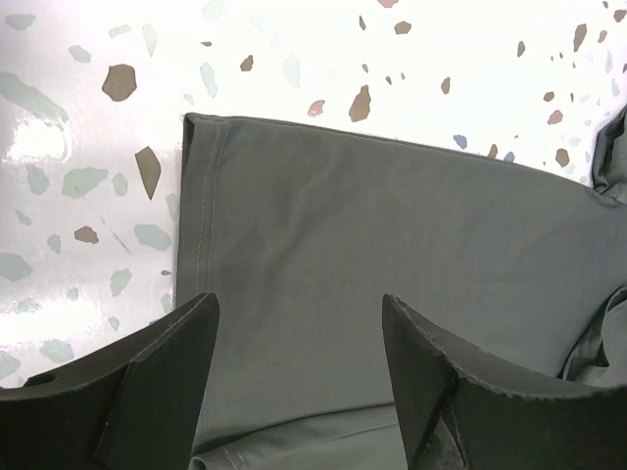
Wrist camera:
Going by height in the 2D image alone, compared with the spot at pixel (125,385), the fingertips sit higher.
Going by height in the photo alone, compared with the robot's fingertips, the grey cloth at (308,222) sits higher.
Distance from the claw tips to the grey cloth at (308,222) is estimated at 10.5 cm.
